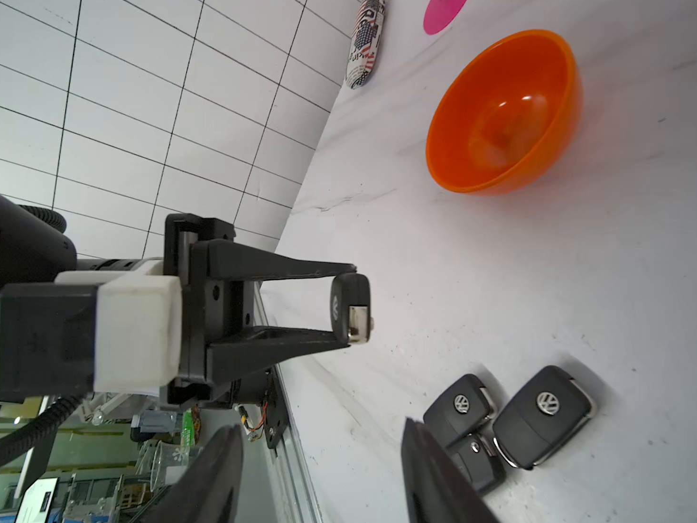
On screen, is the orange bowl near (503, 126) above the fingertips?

yes

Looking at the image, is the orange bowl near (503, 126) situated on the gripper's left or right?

right

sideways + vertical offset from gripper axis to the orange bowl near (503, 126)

0.156 meters right, then 0.062 meters up

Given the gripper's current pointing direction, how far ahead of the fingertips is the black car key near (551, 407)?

0.078 meters

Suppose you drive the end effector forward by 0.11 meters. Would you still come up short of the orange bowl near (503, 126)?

yes

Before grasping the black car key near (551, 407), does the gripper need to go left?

no

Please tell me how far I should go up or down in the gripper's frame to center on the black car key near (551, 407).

0.078 meters down

